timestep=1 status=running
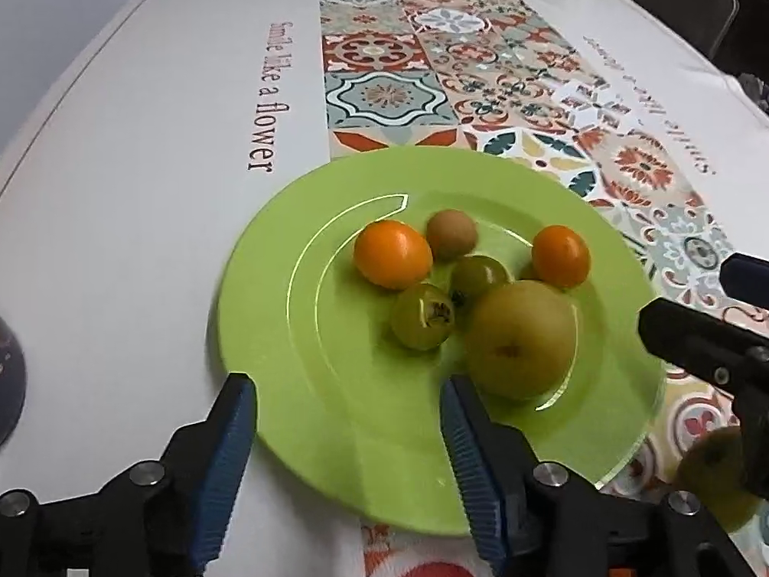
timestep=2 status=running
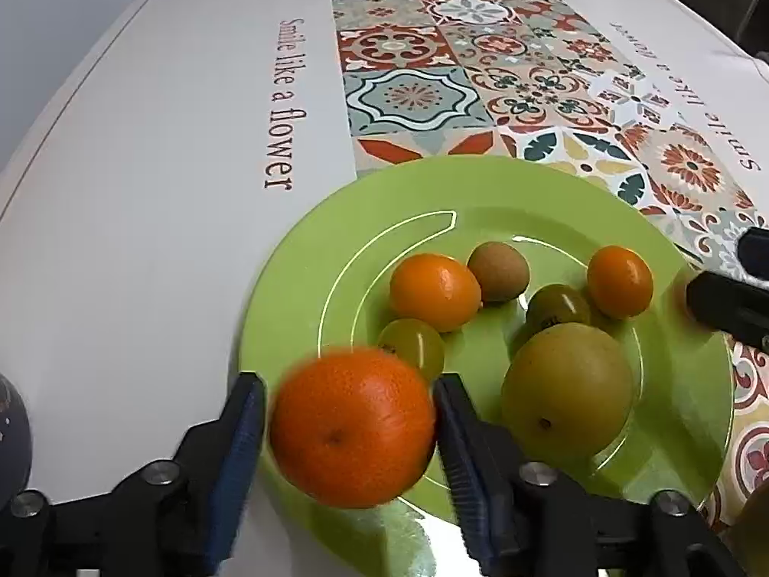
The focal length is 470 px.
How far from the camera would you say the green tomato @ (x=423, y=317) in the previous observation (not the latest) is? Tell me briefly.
About 19.7 cm.
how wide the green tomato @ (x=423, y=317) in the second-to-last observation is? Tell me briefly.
Roughly 3.0 cm.
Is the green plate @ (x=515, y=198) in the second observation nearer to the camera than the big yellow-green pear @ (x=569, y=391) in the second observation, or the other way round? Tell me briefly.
The big yellow-green pear, by the look of it.
